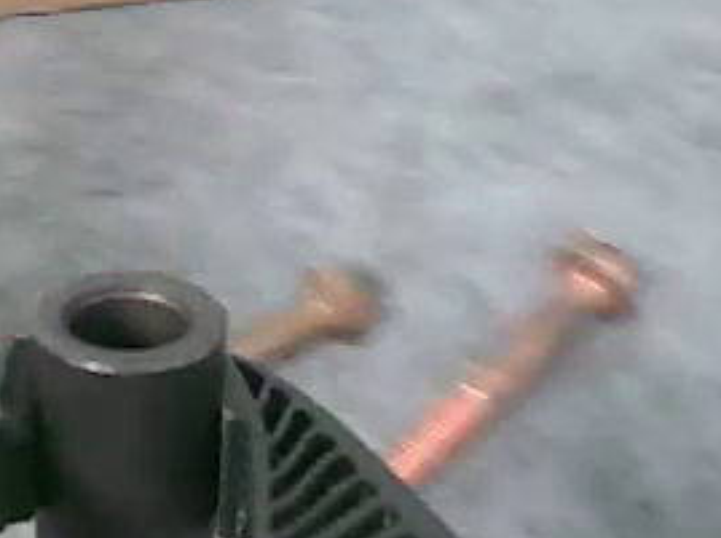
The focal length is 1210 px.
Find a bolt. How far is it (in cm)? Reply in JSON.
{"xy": [599, 279], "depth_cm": 26.6}
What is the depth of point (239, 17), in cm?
33.7
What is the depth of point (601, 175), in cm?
29.5
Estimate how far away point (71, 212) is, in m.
0.308
